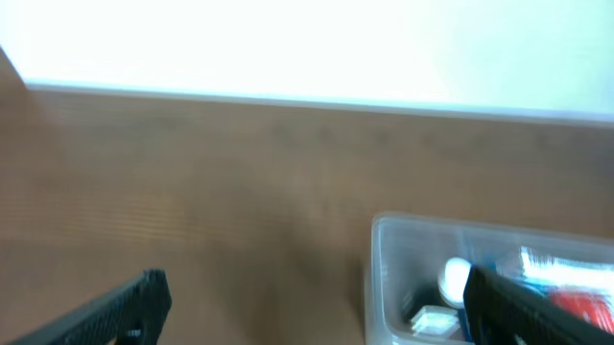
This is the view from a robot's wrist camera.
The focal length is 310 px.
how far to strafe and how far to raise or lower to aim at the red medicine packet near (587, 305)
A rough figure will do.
29 centimetres to the right, 19 centimetres down
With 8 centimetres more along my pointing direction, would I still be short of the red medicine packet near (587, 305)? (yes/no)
yes
